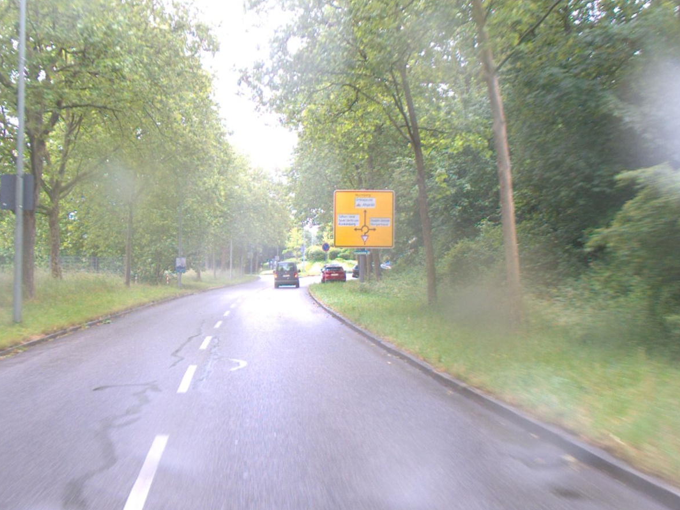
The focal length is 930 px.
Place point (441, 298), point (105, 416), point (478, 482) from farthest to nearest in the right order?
point (441, 298), point (105, 416), point (478, 482)

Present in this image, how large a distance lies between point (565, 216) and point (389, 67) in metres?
6.36

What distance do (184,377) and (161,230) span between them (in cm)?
5131

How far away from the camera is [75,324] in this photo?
23040mm

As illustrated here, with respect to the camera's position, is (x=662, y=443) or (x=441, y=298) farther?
(x=441, y=298)

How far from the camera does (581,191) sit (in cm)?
2124

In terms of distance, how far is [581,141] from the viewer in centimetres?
2159

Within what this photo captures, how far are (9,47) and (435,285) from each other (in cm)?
1427

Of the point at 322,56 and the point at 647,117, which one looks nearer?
the point at 647,117

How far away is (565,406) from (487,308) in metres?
14.6

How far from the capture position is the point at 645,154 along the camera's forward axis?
74.7 ft

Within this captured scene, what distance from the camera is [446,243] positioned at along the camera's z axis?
1560 inches

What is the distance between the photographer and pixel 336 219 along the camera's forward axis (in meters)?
42.7

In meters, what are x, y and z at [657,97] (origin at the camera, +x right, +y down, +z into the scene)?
(6.94, -3.29, 20.94)

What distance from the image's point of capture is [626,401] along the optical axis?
909 cm

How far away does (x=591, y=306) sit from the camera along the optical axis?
16.7 meters

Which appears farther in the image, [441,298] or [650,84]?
[441,298]

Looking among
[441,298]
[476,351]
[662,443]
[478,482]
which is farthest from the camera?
[441,298]

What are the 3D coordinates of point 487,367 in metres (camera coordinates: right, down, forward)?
(1.96, 1.44, 12.59)

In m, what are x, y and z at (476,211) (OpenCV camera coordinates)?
(5.72, -1.73, 39.47)

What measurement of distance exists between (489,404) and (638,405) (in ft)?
7.03

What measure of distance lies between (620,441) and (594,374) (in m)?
3.45

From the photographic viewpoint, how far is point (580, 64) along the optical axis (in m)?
21.1
